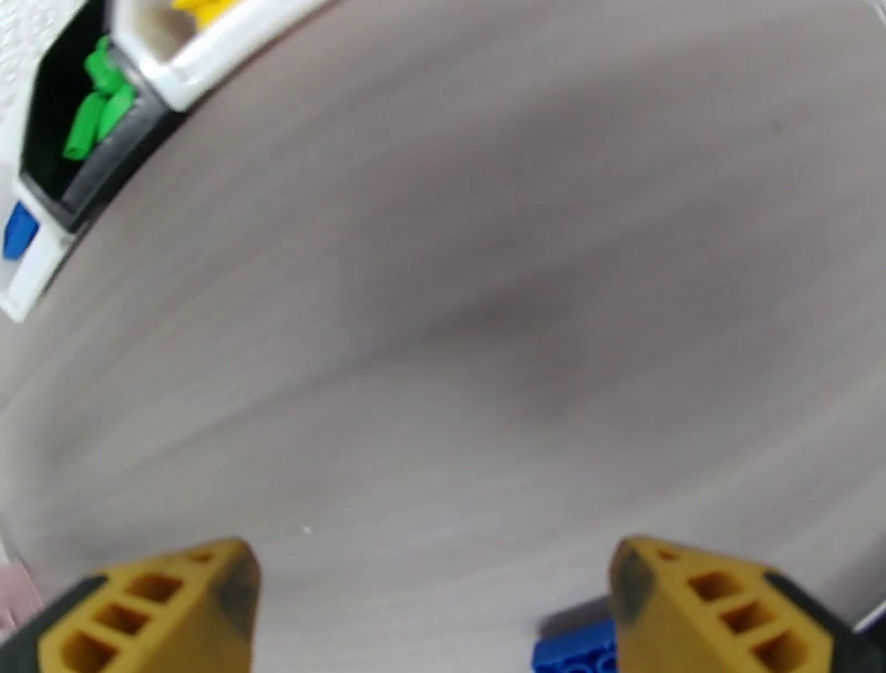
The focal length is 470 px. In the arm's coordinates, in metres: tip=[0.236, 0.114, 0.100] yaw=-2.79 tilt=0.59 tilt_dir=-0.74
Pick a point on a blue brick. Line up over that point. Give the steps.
Blue brick: at (586, 650)
Spot straight below the gripper: (512, 473)
Offset right in the picture ≈ 0.036 m
Offset up in the picture ≈ -0.072 m
Picture right, in the arm's axes = (cos(yaw), sin(yaw)) = (cos(-2.79), sin(-2.79)) = (-0.939, -0.344)
Picture up, in the arm's axes = (-sin(yaw), cos(yaw)) = (0.344, -0.939)
Move = offset right · picture right + offset up · picture up = 0.036 · (-0.939, -0.344) + (-0.072) · (0.344, -0.939) = (-0.059, 0.055) m
Target = tip + move = (0.236, 0.114) + (-0.059, 0.055) = (0.177, 0.169) m
Distance to move = √((-0.059)² + 0.055²) = 0.081 m
Lined up already (within 0.02 m)? 0.081 ≥ 0.02, so no
